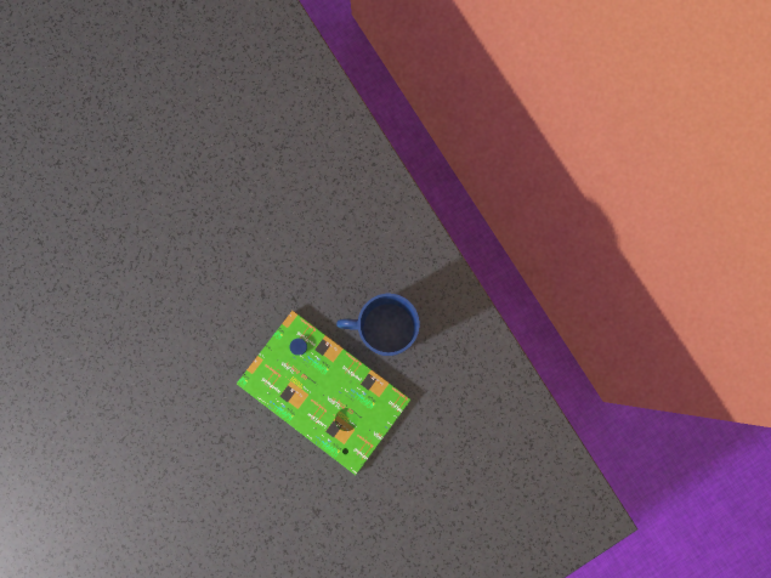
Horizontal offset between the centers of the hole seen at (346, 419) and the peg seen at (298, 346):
0.114 m
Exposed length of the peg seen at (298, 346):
0.009 m
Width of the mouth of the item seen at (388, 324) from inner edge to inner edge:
0.069 m
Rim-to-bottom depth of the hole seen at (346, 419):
0.012 m
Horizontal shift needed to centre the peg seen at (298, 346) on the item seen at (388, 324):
0.121 m
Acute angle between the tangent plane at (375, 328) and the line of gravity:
90°
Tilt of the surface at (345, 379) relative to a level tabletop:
0°
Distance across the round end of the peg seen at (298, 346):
0.022 m
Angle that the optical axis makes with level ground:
83°
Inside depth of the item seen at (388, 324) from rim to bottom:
0.089 m
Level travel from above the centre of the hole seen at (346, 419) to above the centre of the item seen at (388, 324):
0.132 m
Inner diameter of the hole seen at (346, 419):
0.030 m
